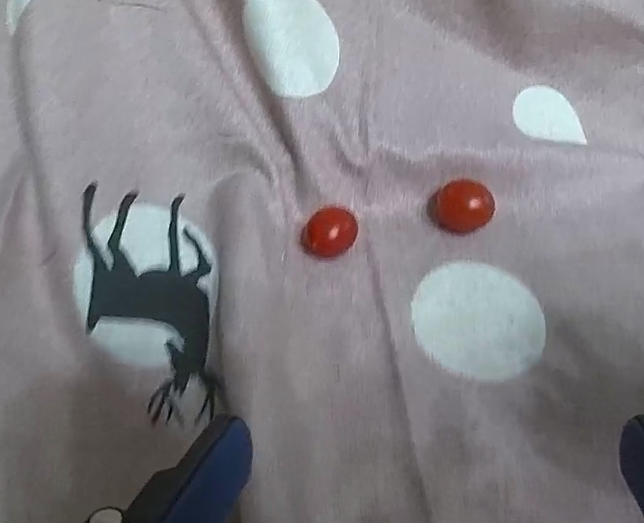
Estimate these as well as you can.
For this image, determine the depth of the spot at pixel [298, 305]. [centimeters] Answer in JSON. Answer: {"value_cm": 22.7}
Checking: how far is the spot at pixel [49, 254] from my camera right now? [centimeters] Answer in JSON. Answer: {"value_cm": 19.3}
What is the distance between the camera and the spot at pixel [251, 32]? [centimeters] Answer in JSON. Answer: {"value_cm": 23.5}
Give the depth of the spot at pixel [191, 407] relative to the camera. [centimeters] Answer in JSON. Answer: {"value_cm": 19.1}
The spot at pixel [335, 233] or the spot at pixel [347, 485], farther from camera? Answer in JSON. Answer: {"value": "spot at pixel [335, 233]"}
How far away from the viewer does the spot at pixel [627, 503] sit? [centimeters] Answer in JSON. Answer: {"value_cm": 15.1}
